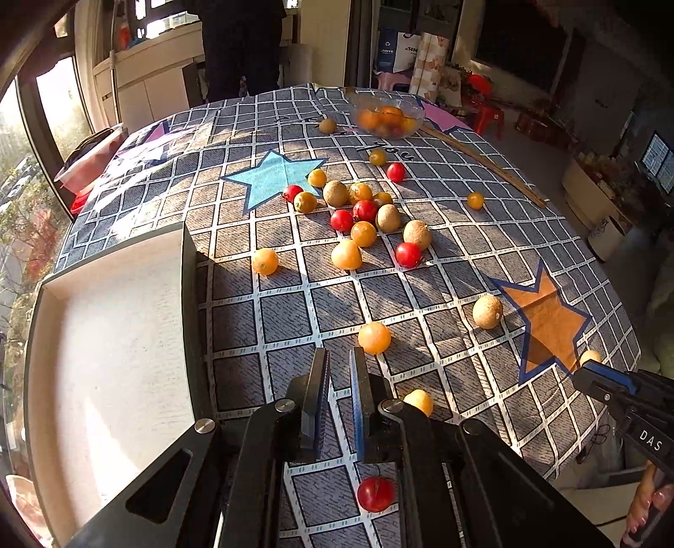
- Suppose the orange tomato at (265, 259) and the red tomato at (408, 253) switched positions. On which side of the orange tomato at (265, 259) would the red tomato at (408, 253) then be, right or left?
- left
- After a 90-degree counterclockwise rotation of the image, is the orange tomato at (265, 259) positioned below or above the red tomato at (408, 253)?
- below
